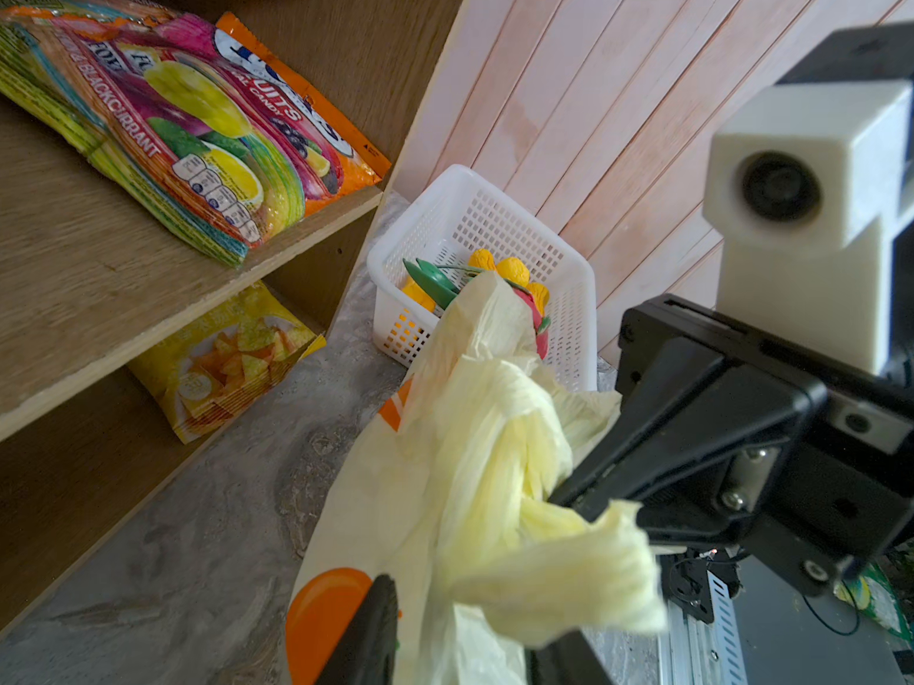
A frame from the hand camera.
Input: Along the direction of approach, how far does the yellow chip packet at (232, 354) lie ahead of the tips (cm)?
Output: 21.8cm
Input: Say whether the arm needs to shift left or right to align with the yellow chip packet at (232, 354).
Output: left
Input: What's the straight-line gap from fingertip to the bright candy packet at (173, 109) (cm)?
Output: 21.9cm
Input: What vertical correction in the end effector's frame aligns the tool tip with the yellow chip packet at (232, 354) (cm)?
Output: down 4.3cm
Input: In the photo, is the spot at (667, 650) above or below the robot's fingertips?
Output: below
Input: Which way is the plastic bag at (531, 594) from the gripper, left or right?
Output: right
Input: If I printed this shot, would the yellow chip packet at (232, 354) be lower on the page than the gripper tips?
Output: no
